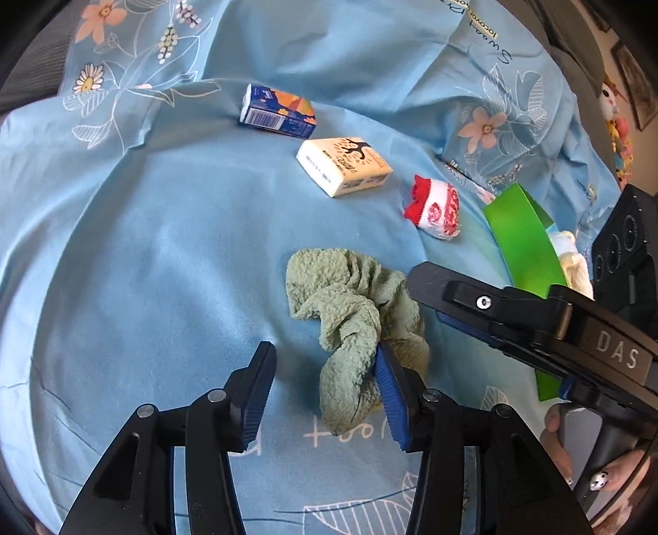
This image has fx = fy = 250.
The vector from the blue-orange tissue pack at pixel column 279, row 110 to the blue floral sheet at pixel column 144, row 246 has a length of 168 mm.
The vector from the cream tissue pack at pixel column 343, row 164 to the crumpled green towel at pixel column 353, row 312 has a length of 125 mm.
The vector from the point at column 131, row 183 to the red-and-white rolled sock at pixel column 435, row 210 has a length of 250 mm.
